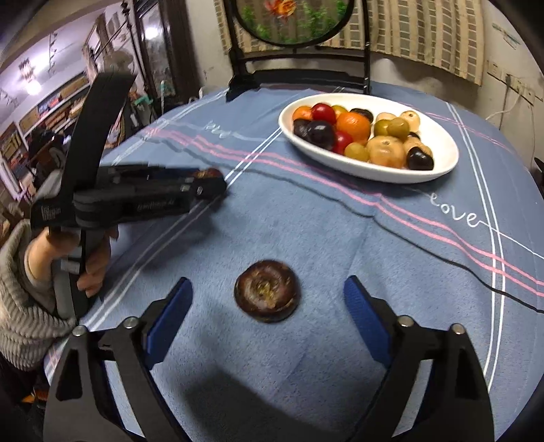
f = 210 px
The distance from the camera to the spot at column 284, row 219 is 0.182 meters.
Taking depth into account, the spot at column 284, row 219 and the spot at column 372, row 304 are 0.113 meters apart.
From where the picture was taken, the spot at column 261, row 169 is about 0.233 meters away.
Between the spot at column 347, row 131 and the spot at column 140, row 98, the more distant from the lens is the spot at column 140, row 98.
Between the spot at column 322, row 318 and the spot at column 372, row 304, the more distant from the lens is the spot at column 322, row 318.
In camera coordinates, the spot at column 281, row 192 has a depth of 0.205 meters.
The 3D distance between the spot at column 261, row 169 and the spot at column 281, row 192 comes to 0.047 meters.
